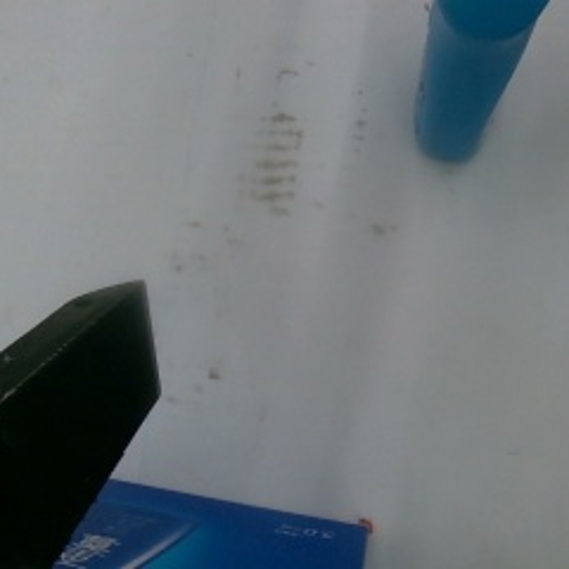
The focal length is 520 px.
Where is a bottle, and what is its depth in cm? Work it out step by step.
Position in the image: (461, 81)
Edges: (427, 51), (505, 86)
Size in the image = sqrt((505 - 427)^2 + (86 - 51)^2) = 85 px
Physical size: about 4.1 cm
Distance from the camera = focal length * physical size / size in the image = 520 * 4.1 / 85 = 25.1 cm
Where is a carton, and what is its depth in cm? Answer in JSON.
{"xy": [216, 539], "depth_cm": 26.8}
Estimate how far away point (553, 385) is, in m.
0.32
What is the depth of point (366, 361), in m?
0.33
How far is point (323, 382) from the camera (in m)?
0.33
